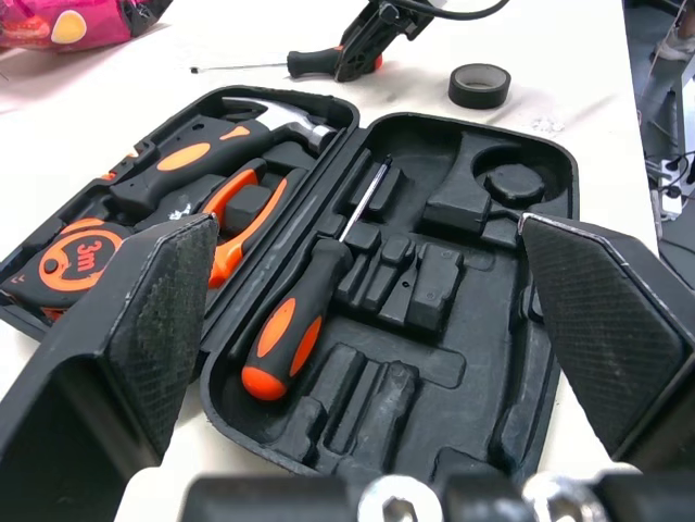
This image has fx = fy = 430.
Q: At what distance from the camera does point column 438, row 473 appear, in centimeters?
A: 17.8 cm.
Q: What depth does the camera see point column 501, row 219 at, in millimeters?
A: 264 mm.
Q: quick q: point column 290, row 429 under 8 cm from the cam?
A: No.
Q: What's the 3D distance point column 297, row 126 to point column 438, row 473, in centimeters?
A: 25.5 cm.
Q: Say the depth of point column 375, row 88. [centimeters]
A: 40.8 cm.
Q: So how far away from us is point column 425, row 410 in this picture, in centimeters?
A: 19.7 cm.
